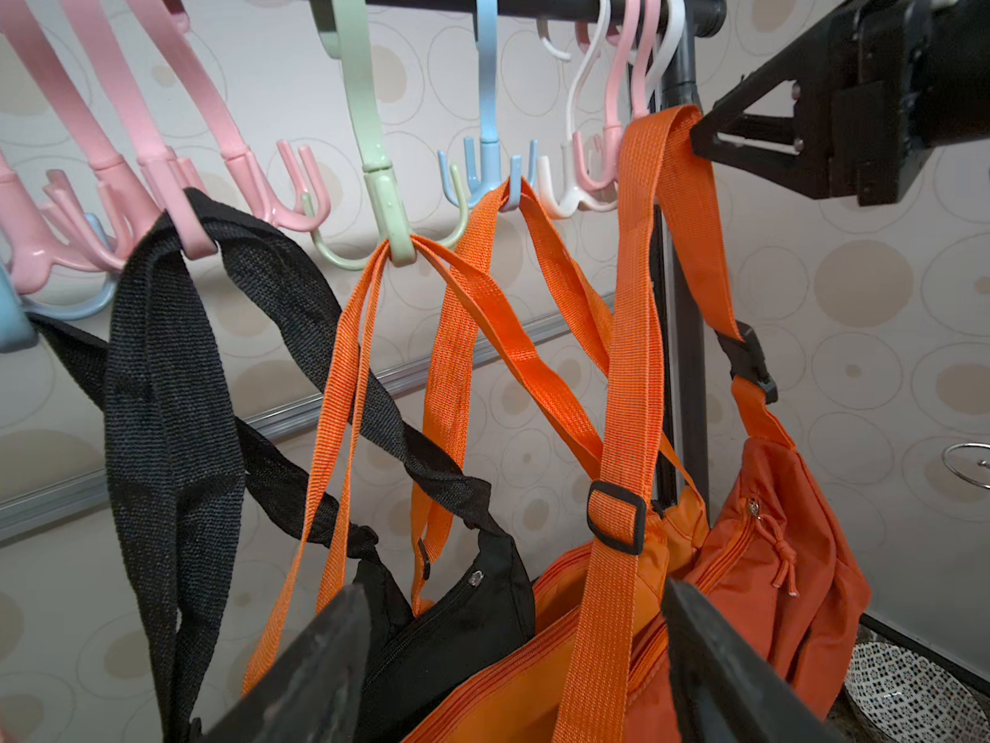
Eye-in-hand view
Prompt: left or right of the jaws: the blue hook at column 484, row 184
Response: left

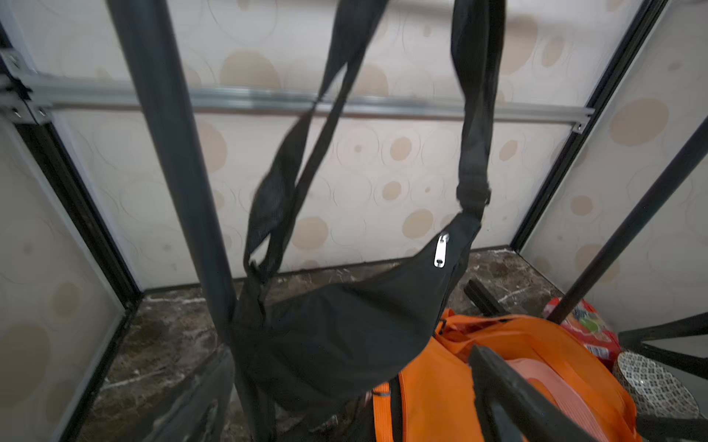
Prompt: left or right of the jaws: the strap at column 382, row 424
Response: right

